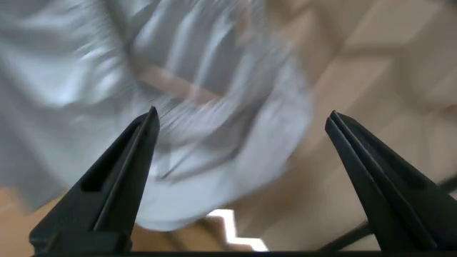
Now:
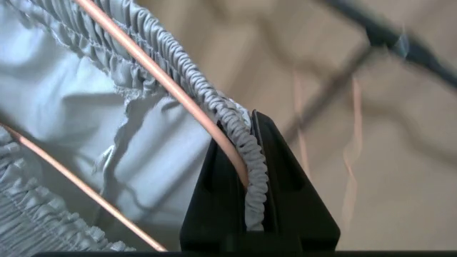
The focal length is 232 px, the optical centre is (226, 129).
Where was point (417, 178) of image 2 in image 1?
out of view
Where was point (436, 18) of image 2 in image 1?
out of view
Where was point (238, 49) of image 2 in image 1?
[353, 87]
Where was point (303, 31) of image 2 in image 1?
[448, 71]
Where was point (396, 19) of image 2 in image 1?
out of view
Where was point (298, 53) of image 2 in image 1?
[436, 97]
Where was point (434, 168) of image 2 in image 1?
out of view
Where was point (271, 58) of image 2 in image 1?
[395, 99]
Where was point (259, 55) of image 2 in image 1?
[379, 95]
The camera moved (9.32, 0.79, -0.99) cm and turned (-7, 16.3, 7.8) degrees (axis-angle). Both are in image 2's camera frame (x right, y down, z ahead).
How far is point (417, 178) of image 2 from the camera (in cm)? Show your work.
Match in image 1: out of view, so can't triangulate
Depth ≈ 65.9 cm
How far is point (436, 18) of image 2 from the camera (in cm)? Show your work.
Match in image 1: out of view, so can't triangulate
Depth ≈ 41.8 cm
